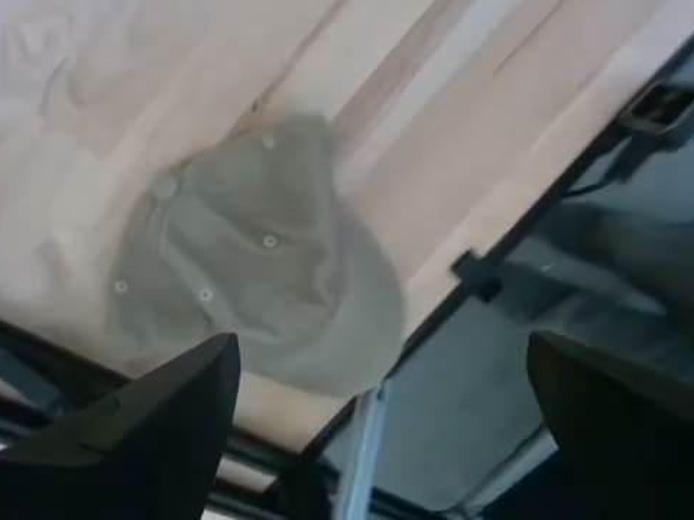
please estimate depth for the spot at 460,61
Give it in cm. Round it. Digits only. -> 33
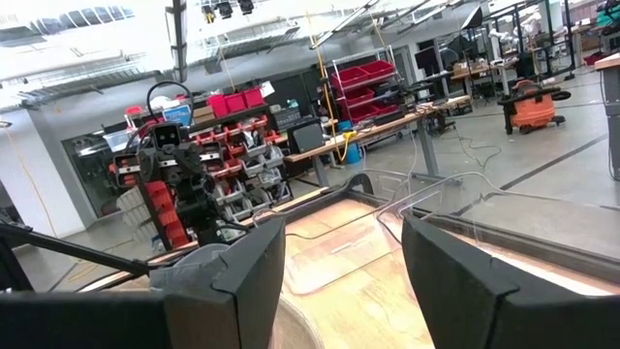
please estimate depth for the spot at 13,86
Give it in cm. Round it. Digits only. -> 422
